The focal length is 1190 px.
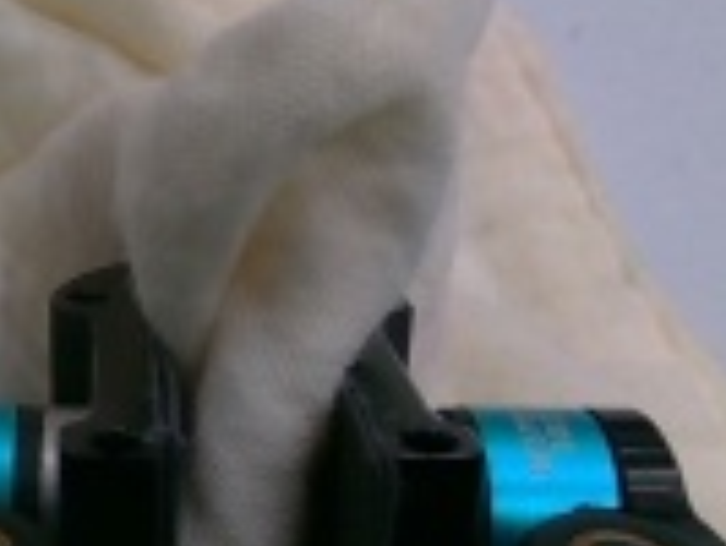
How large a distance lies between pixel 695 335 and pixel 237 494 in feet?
0.26

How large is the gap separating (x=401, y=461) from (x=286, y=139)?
2.9cm

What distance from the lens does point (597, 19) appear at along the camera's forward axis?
0.595 feet

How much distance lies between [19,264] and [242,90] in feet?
0.13

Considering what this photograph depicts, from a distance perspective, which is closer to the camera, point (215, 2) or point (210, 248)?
point (210, 248)

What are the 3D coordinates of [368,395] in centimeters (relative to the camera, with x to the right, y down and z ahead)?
(0.0, 0.9, 8.9)

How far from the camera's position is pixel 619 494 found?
0.09 meters

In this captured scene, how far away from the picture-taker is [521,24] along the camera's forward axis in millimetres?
177

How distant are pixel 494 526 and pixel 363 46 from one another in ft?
0.12

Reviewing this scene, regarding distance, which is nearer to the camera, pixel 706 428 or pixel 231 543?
pixel 231 543

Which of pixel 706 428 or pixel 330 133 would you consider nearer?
pixel 330 133

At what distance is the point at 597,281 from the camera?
14.1 centimetres

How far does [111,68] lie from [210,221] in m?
0.04

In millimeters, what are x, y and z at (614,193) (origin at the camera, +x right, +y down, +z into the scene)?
(31, -10, 165)

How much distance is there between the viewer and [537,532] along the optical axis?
78 mm

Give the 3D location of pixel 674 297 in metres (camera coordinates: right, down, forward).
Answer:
(0.037, 0.003, 0.158)

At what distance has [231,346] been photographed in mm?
94

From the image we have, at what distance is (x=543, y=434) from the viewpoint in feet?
0.29

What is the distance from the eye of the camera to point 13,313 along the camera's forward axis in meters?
0.12

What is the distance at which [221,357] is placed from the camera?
94mm
